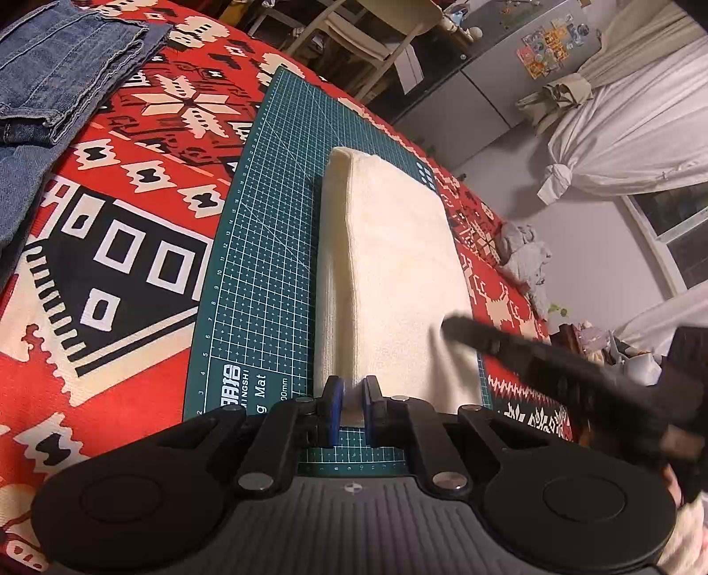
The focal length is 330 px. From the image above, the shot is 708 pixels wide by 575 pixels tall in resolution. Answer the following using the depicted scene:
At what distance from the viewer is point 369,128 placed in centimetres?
42.2

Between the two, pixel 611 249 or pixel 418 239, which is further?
pixel 611 249

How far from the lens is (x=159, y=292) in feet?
0.496

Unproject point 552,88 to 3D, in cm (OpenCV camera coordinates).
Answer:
(97.0, -108.0, 112.4)

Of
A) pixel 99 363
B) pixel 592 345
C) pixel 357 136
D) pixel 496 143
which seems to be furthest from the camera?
pixel 496 143

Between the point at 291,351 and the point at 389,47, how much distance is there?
5.360ft

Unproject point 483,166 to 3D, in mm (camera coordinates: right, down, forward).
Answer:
(772, -850, 1723)

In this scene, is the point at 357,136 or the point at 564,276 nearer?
the point at 357,136

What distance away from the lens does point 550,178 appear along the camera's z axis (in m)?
1.244

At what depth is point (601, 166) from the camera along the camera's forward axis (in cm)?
106.1

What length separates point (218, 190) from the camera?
0.670 feet

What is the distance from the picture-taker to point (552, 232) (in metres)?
1.334

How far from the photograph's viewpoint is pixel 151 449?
0.063 metres

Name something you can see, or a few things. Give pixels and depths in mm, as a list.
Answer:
- green mat (264, 248): 210 mm

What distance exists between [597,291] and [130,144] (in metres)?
1.509

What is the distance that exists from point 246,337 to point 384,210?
0.134m

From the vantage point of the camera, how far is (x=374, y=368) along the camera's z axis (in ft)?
0.563

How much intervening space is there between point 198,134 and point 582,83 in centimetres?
177.6
